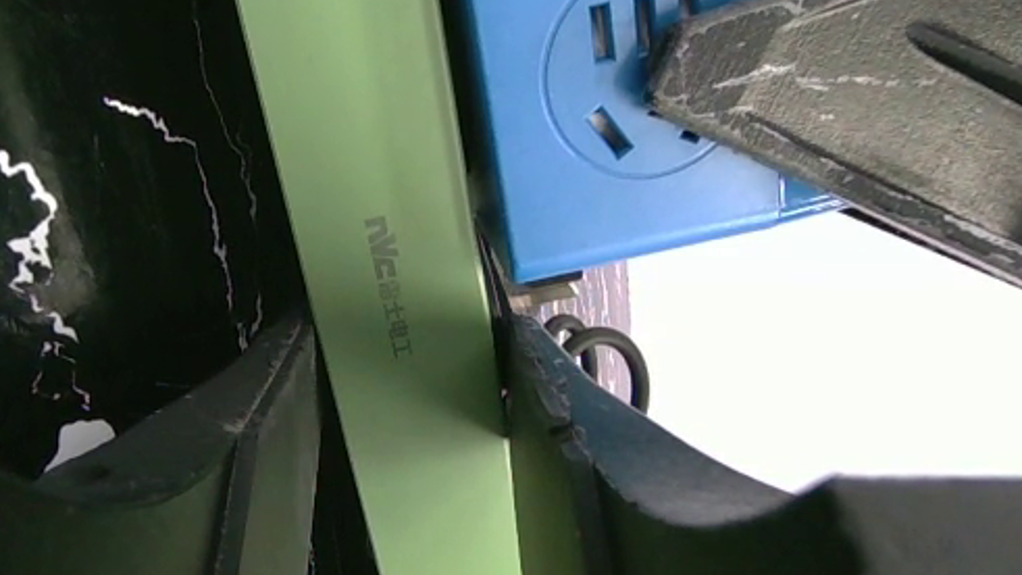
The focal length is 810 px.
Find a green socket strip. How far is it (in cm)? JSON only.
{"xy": [323, 36], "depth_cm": 11.5}
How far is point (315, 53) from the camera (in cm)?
11.5
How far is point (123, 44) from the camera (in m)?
0.119
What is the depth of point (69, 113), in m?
0.109
